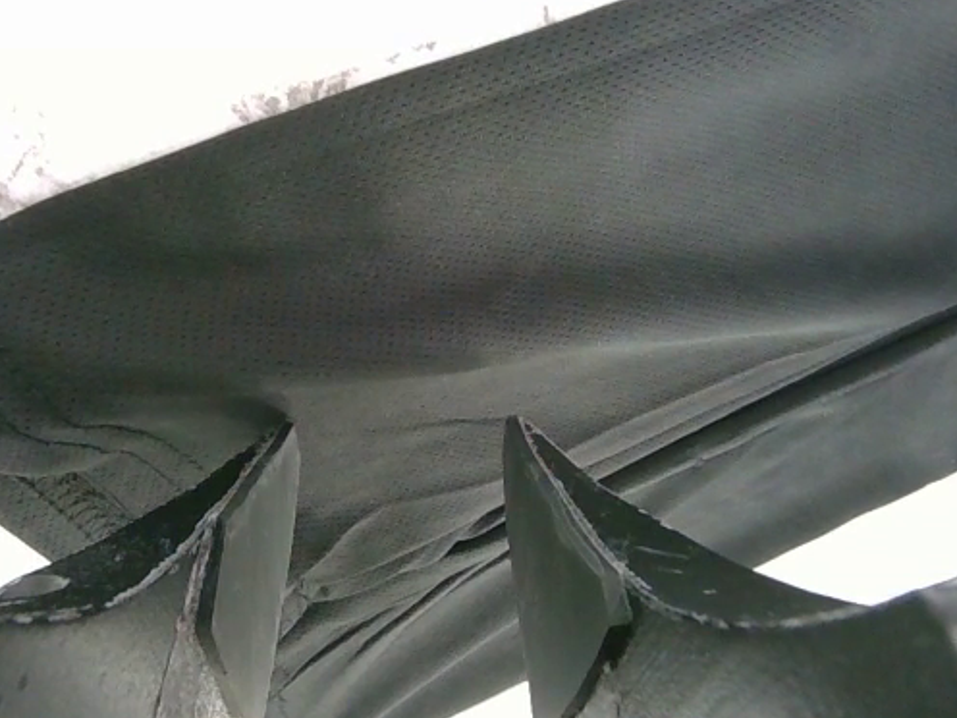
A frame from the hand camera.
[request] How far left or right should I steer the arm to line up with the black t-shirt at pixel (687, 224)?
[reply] 5.9 centimeters to the right
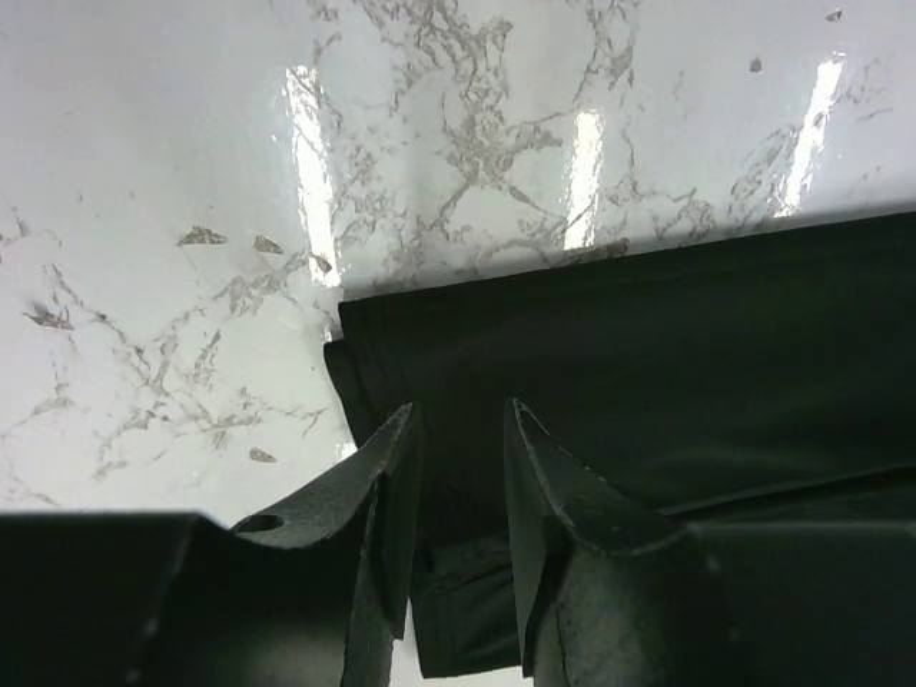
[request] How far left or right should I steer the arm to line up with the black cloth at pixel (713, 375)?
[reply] 8.9 centimeters to the right
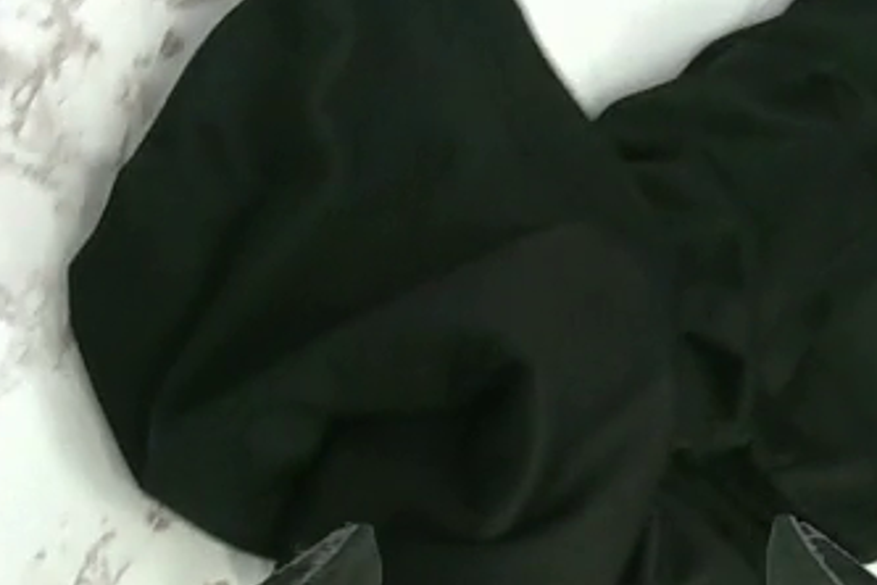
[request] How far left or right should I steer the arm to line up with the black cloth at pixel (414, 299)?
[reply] 3.8 centimeters to the left
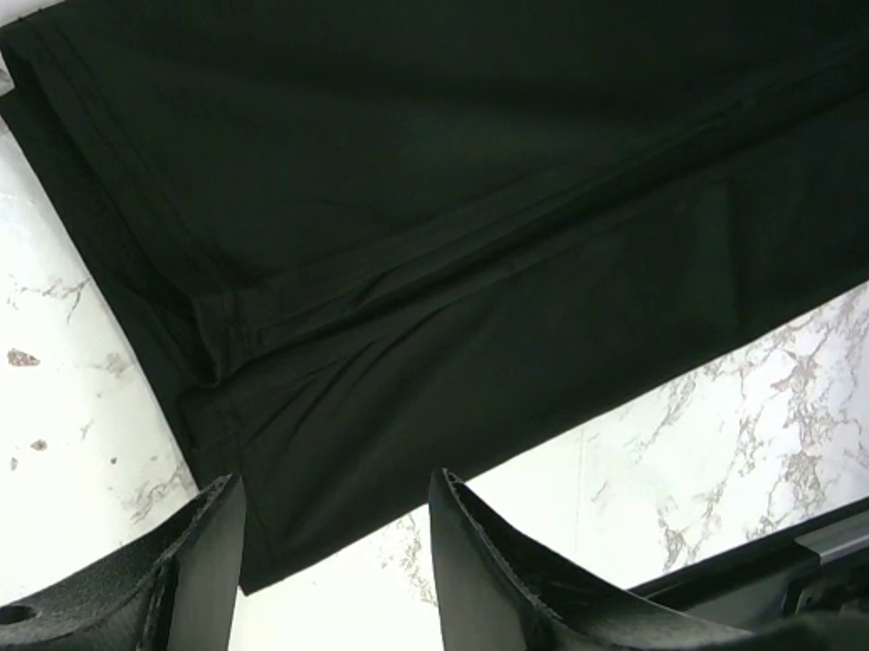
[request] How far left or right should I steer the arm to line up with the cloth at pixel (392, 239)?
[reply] 2.2 centimeters to the right
